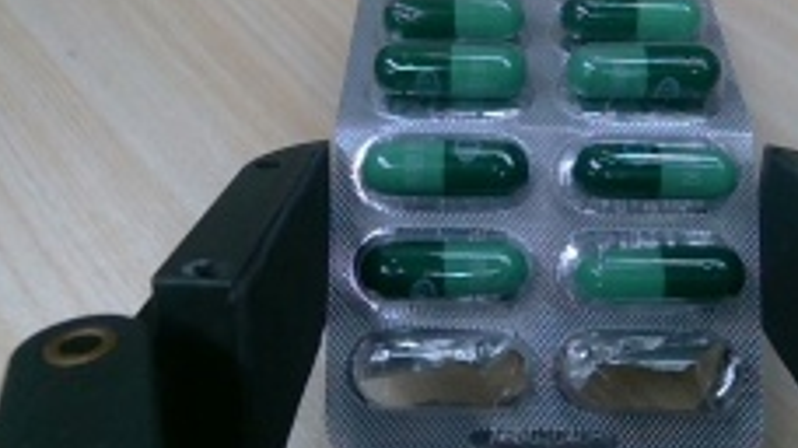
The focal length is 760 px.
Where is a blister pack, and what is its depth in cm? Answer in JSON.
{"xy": [540, 194], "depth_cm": 8.4}
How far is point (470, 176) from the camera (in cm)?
8.2
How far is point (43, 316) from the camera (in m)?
0.13
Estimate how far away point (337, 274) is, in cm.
8.7
